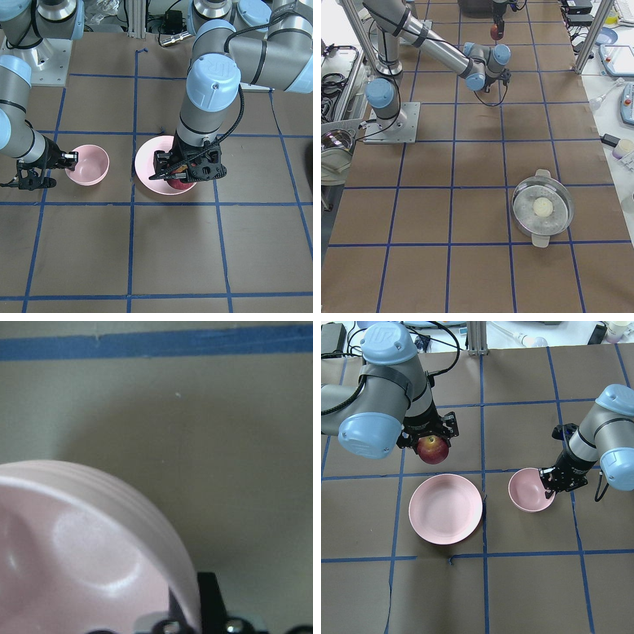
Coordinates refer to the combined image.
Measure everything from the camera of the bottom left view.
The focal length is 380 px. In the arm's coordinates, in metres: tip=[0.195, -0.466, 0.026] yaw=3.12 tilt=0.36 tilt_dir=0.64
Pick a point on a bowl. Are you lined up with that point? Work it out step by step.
Bowl: pixel (24, 549)
Going straight down, the gripper lands at: (203, 562)
Error right in the picture ~ -0.084 m
Error up in the picture ~ 0.009 m
Picture right, in the arm's axes = (cos(yaw), sin(yaw)) = (cos(3.12), sin(3.12)) = (-1.000, 0.022)
Picture up, in the arm's axes = (-sin(yaw), cos(yaw)) = (-0.022, -1.000)
Move = error right * picture right + error up * picture up = -0.084 * (-1.000, 0.022) + 0.009 * (-0.022, -1.000) = (0.084, -0.011) m
Goal = tip + move = (0.195, -0.466) + (0.084, -0.011) = (0.279, -0.477) m
Length of the move = sqrt(0.084**2 + (-0.011)**2) = 0.085 m
Lined up (within 0.02 m)? 0.085 >= 0.02, so no
